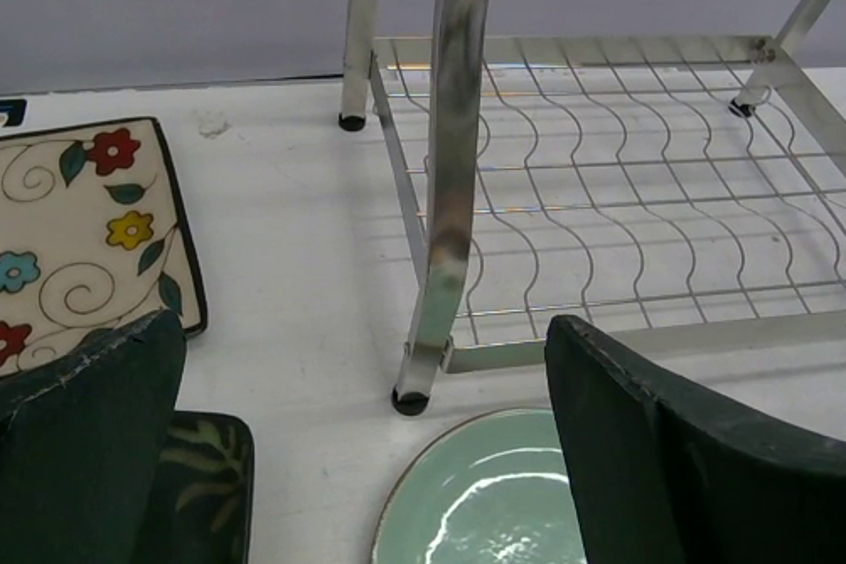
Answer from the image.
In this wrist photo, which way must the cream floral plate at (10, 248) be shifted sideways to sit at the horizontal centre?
right
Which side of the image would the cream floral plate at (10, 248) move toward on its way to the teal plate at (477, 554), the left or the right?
right
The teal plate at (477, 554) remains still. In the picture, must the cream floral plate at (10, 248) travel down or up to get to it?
down
